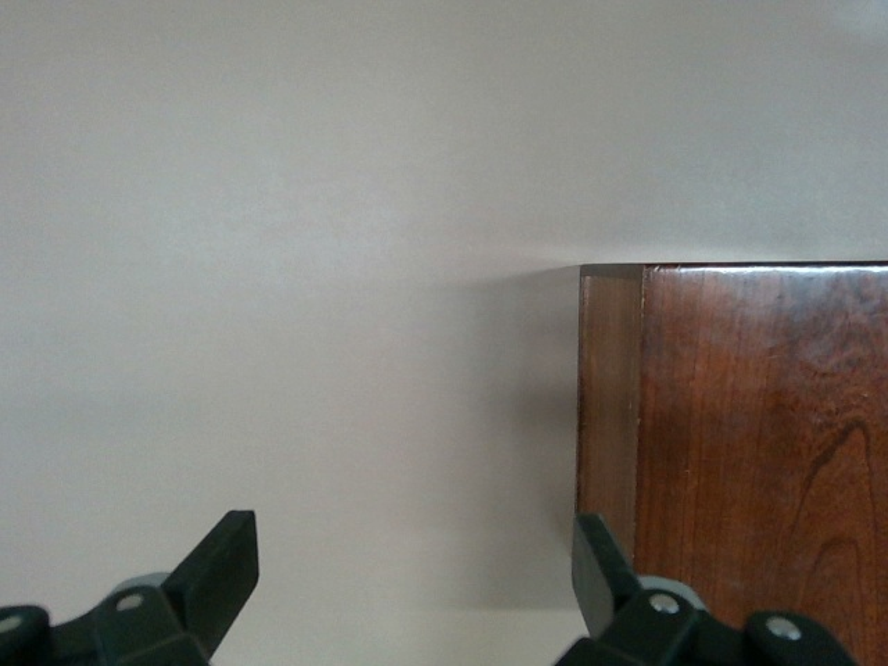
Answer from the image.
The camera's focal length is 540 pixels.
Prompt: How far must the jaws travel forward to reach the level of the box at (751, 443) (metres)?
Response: ~0.224 metres

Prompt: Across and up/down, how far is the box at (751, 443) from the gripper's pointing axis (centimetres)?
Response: right 23.1 centimetres; down 3.4 centimetres

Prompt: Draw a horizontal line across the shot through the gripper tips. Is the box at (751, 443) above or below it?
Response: above

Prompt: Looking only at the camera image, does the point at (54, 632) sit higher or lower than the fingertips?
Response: lower

